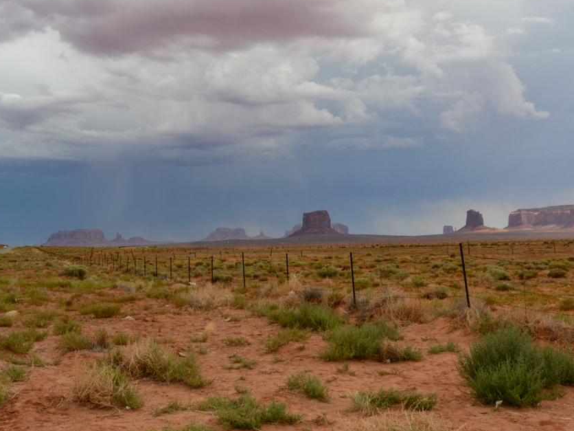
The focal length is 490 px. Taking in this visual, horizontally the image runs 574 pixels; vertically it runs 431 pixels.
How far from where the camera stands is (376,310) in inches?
622

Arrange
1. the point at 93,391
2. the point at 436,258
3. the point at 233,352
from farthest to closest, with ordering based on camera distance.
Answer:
the point at 436,258 > the point at 233,352 > the point at 93,391

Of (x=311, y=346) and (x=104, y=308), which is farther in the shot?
(x=104, y=308)

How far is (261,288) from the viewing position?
21.8 metres

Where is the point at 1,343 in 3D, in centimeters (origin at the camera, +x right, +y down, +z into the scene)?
(-676, 304, 1115)

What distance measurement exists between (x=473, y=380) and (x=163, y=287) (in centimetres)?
1807

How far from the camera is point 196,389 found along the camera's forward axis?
358 inches

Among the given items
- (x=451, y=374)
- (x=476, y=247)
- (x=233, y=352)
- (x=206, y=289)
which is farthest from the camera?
(x=476, y=247)

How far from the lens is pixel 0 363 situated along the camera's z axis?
987 centimetres

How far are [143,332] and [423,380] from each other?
312 inches

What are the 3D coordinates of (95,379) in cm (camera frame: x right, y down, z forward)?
(-322, 276, 803)

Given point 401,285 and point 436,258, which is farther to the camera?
point 436,258

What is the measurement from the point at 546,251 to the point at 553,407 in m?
59.2

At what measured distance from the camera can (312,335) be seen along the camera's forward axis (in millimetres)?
13928

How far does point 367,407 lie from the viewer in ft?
23.4

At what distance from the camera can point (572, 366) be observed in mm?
9008

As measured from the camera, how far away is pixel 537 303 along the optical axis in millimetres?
18068

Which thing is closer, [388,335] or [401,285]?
[388,335]

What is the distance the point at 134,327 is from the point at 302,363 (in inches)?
239

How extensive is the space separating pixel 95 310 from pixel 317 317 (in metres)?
7.45

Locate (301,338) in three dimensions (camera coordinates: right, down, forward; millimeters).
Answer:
(350, 3245, 13081)

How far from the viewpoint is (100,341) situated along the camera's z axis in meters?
12.0

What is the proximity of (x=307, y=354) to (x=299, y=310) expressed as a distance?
342cm
